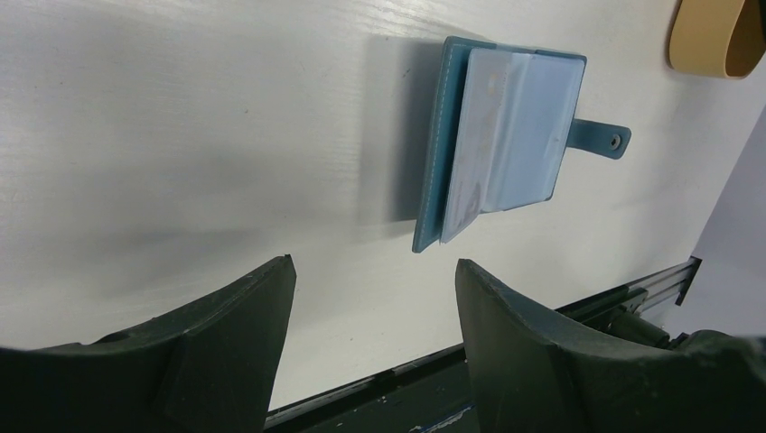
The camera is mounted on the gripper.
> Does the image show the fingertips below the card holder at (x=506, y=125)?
yes
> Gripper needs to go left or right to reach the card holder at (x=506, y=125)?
right
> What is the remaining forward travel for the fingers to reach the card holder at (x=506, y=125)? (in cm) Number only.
11.0
